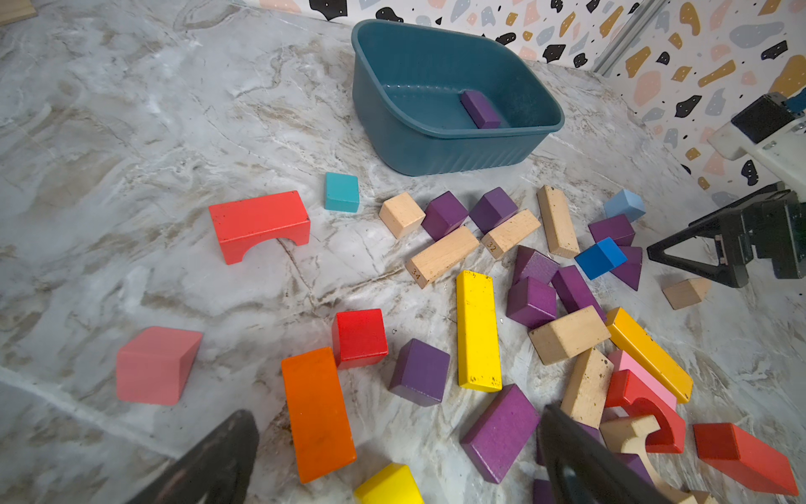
Q1. From the camera's perspective, if the gripper moves sideways to knock the light blue block @ column 340, row 184 aside, is the gripper side farthest from the light blue block @ column 340, row 184 its left or right? Answer in JSON.
A1. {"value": "right"}

Q2. If someone said the orange block @ column 317, row 412 is farther from the camera than the light blue block @ column 340, row 184, would they be wrong or right? Answer in JSON.
A2. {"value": "wrong"}

Q3. To shrink the gap between the yellow bar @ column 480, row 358 and the light blue block @ column 340, row 184, which way in the picture should the yellow bar be slid, right or left? Answer in JSON.
A3. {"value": "left"}

Q4. Someone meant to say 'the left one' of the orange block @ column 317, row 412 and the yellow bar, as the camera sees them, but said 'the right one' by mistake. Which did they intend, the yellow bar or the orange block @ column 317, row 412? Answer in JSON.
A4. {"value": "the orange block"}

